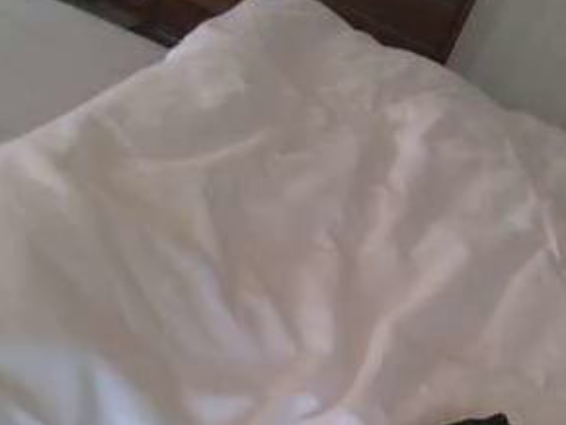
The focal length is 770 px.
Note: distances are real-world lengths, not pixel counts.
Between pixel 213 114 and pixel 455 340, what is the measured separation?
12.61 inches

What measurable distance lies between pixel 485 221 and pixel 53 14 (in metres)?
1.001

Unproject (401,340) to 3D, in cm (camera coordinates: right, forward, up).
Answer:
(8.0, 51.1, -8.6)

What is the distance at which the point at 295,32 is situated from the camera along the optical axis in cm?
128.9

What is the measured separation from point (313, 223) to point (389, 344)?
168 millimetres

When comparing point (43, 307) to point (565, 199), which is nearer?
point (43, 307)

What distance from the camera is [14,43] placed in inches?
50.22

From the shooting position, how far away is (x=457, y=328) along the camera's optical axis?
567mm

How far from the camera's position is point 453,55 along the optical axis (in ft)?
11.377

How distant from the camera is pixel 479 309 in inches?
23.97

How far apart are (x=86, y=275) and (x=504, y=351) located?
0.317 metres

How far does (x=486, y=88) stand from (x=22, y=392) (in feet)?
11.146

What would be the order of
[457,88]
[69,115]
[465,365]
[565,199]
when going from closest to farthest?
[465,365] → [69,115] → [565,199] → [457,88]

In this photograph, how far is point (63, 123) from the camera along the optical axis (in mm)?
577

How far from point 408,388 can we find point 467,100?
0.976 m

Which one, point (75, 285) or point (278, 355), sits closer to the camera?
point (75, 285)

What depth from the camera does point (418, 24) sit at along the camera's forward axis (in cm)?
300.3

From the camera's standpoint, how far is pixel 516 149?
1.181 metres

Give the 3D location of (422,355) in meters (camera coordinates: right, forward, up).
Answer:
(0.094, 0.504, -0.096)

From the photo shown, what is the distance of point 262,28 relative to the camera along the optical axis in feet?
3.935

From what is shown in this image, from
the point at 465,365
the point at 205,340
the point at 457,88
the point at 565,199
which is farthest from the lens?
the point at 457,88

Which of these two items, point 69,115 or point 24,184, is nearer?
point 24,184

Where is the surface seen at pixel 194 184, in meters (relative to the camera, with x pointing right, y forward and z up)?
(-0.063, 0.583, 0.019)
